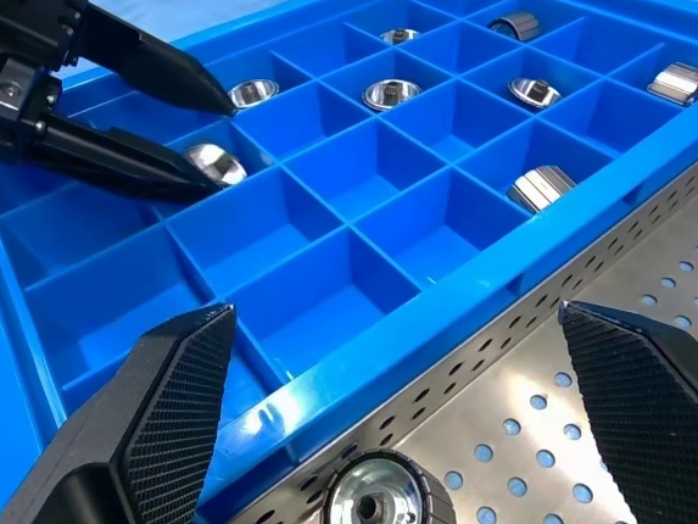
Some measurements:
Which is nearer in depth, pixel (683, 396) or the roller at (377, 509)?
Pixel (683, 396)
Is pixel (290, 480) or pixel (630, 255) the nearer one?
Pixel (290, 480)
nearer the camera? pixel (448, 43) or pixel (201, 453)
Pixel (201, 453)
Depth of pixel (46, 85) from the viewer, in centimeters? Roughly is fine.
Approx. 18 cm
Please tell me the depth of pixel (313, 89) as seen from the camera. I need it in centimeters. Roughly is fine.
Approx. 27 cm
